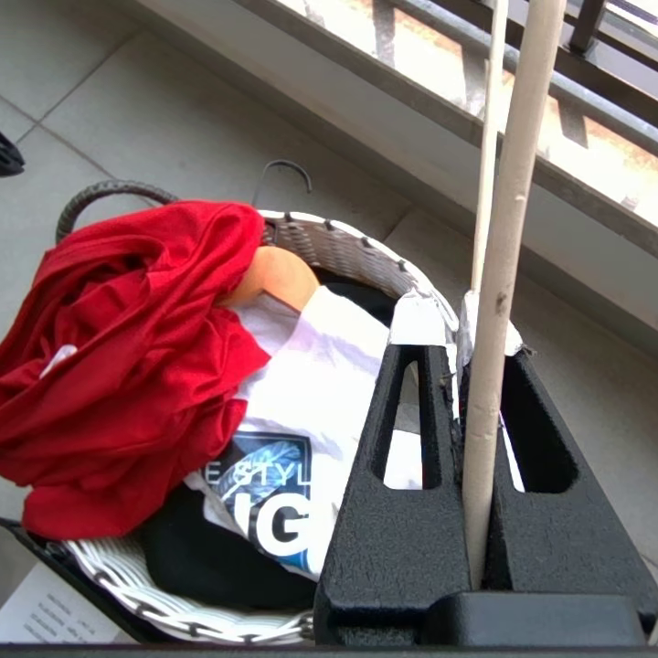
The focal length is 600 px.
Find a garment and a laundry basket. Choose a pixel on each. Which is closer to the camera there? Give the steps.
Garment: pixel (98, 430), depth ≈ 41.9 cm
Laundry basket: pixel (334, 248), depth ≈ 55.4 cm
Comparison: 41.9 < 55.4
Closer: garment
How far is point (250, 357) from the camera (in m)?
0.465
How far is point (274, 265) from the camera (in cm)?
50.8
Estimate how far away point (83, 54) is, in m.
1.021
